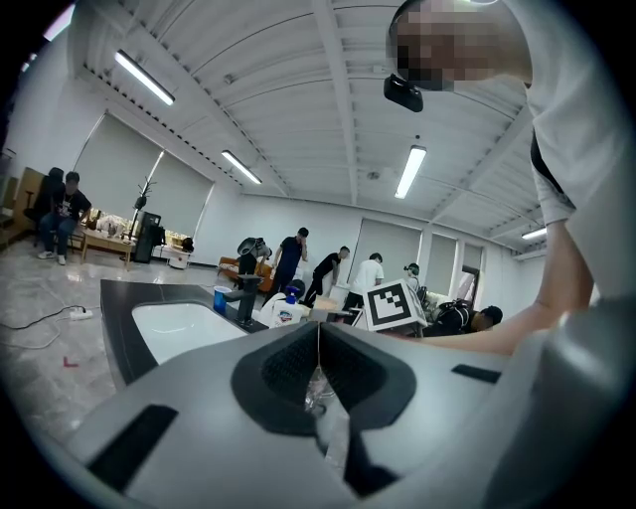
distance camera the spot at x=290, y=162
2.831 meters
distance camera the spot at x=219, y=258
4.546 meters
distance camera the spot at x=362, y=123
1.551 meters
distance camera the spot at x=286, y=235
4.090 meters
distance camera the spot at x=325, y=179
3.176 meters
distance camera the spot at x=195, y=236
3.632 meters
